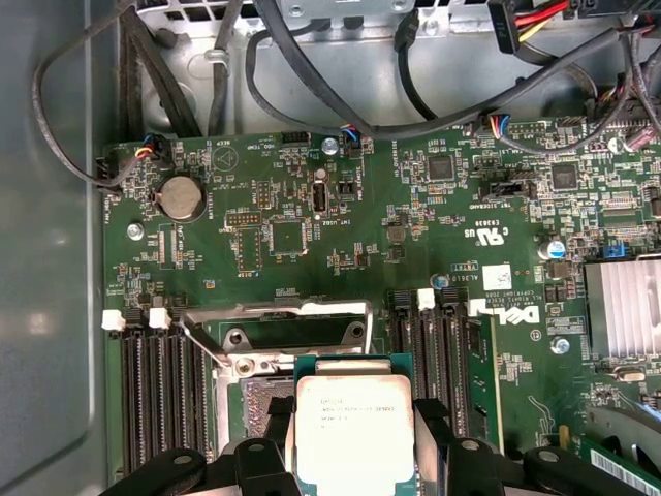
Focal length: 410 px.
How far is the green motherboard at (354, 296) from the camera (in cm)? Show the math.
Actual span ≈ 22.7 cm
Edges: (105, 306), (590, 288)
Span in pixels = sqrt((590 - 105)^2 + (306 - 288)^2) = 485 px
Distance = focal length * actual span / span in pixels = 410 * 22.7 / 485 = 19.2 cm
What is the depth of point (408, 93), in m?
0.199
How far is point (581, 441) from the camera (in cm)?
16.2
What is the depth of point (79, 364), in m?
0.175
